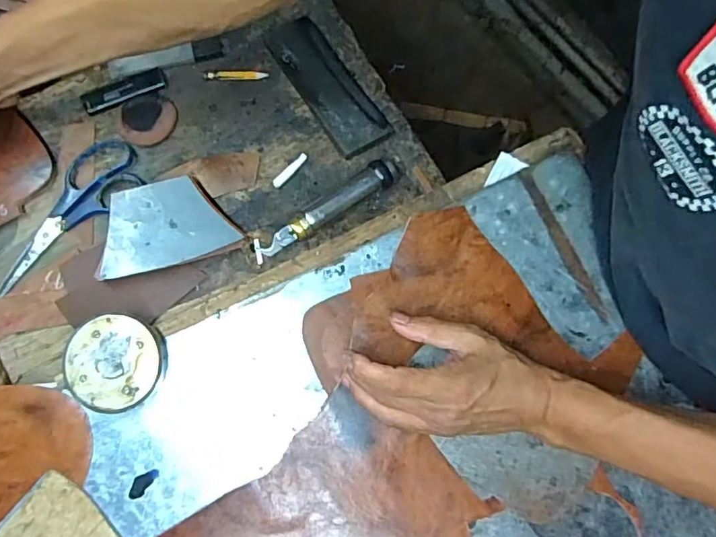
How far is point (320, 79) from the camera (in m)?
0.499
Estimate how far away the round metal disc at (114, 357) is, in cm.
42.8
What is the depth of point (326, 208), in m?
0.462
